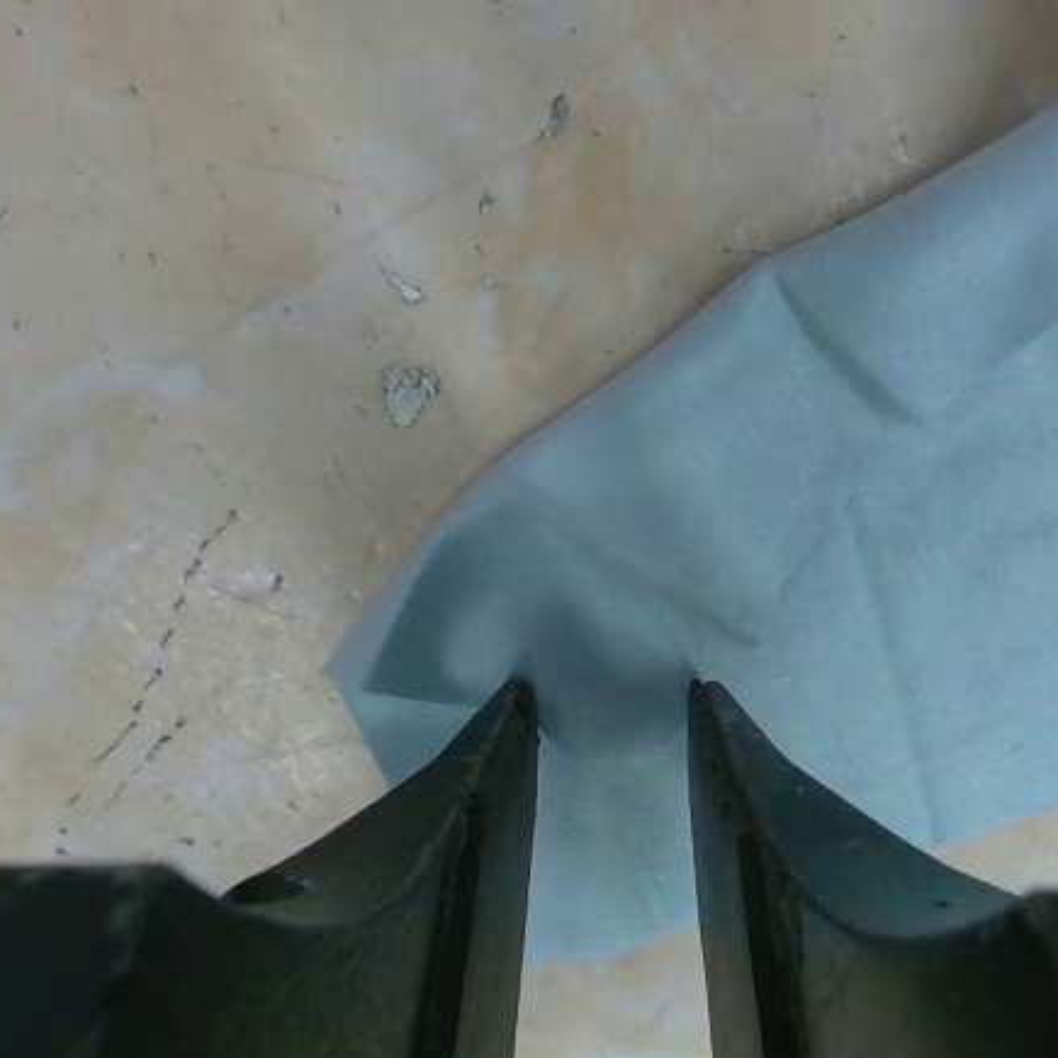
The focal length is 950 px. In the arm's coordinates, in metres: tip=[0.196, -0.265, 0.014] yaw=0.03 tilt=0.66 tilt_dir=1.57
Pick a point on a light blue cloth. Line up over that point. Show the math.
Light blue cloth: pixel (874, 504)
Where the gripper would land: (614, 700)
Gap right in the picture ≈ 0.040 m
Gap up in the picture ≈ 0.031 m
Picture right, in the arm's axes = (cos(yaw), sin(yaw)) = (cos(0.03), sin(0.03)) = (1.000, 0.030)
Picture up, in the arm's axes = (-sin(yaw), cos(yaw)) = (-0.030, 1.000)
Move = gap right · picture right + gap up · picture up = 0.040 · (1.000, 0.030) + 0.031 · (-0.030, 1.000) = (0.039, 0.032) m
New position = tip + move = (0.196, -0.265) + (0.039, 0.032) = (0.235, -0.233) m
Distance to move = √(0.039² + 0.032²) = 0.050 m
Lined up before moving (within 0.02 m)? 0.050 ≥ 0.02, so no
